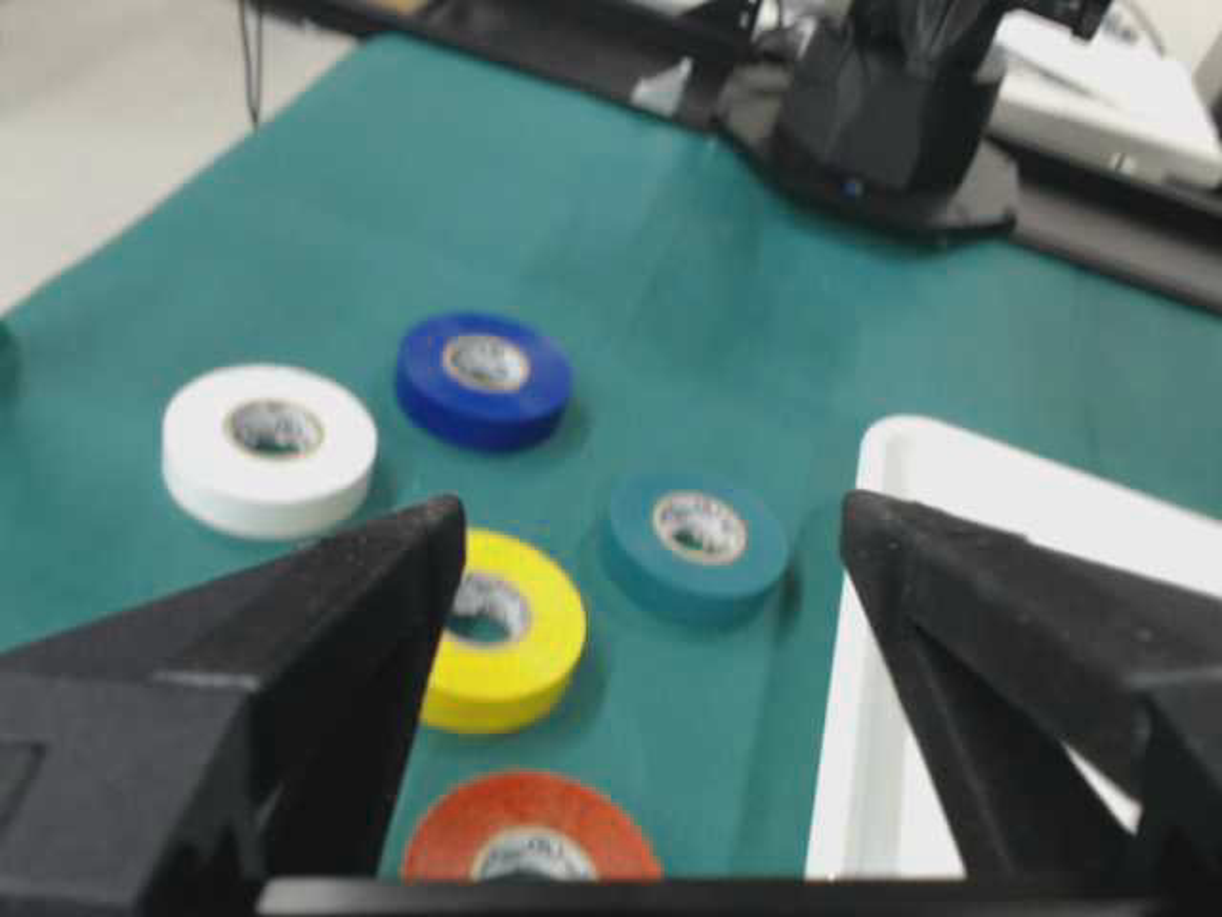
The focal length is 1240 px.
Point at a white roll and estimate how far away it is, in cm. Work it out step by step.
Location: (270, 449)
Edges: (163, 452), (375, 452)
Apparent span = 375 - 163 = 212 px
Actual span ≈ 7.4 cm
Depth = focal length · actual span / apparent span = 1240 · 7.4 / 212 = 43.3 cm
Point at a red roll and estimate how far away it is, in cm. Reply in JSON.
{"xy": [531, 841], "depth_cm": 35.8}
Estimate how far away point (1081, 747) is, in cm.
9.1
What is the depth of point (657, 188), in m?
0.725
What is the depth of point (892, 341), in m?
0.660
